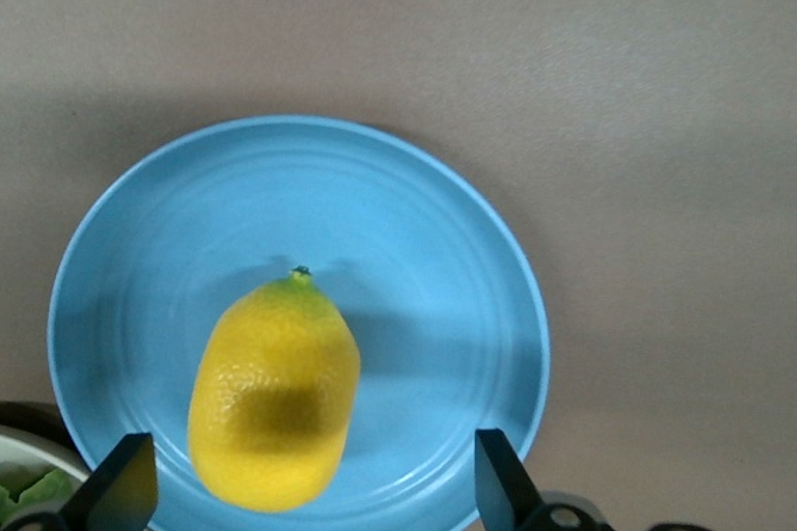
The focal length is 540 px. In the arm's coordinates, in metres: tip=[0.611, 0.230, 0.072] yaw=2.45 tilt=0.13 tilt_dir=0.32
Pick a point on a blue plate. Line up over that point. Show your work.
Blue plate: pixel (247, 199)
Where the gripper would land: (321, 410)
Gap right in the picture ≈ -0.034 m
Gap up in the picture ≈ 0.063 m
Picture right, in the arm's axes = (cos(yaw), sin(yaw)) = (cos(2.45), sin(2.45)) = (-0.770, 0.638)
Picture up, in the arm's axes = (-sin(yaw), cos(yaw)) = (-0.638, -0.770)
Move = gap right × picture right + gap up × picture up = -0.034 × (-0.770, 0.638) + 0.063 × (-0.638, -0.770) = (-0.014, -0.070) m
Goal = tip + move = (0.611, 0.230) + (-0.014, -0.070) = (0.597, 0.160) m
Distance to move = √((-0.014)² + (-0.070)²) = 0.071 m
Lined up to begin with (within 0.02 m)? 0.071 ≥ 0.02, so no
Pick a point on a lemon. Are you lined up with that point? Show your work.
Lemon: pixel (272, 400)
Where the gripper would land: (321, 410)
Gap right in the picture ≈ -0.015 m
Gap up in the picture ≈ 0.006 m
Picture right, in the arm's axes = (cos(yaw), sin(yaw)) = (cos(2.45), sin(2.45)) = (-0.770, 0.638)
Picture up, in the arm's axes = (-sin(yaw), cos(yaw)) = (-0.638, -0.770)
Move = gap right × picture right + gap up × picture up = -0.015 × (-0.770, 0.638) + 0.006 × (-0.638, -0.770) = (0.008, -0.014) m
Goal = tip + move = (0.611, 0.230) + (0.008, -0.014) = (0.619, 0.216) m
Distance to move = √(0.008² + (-0.014)²) = 0.016 m
Lined up (within 0.02 m)? 0.016 < 0.02, so yes
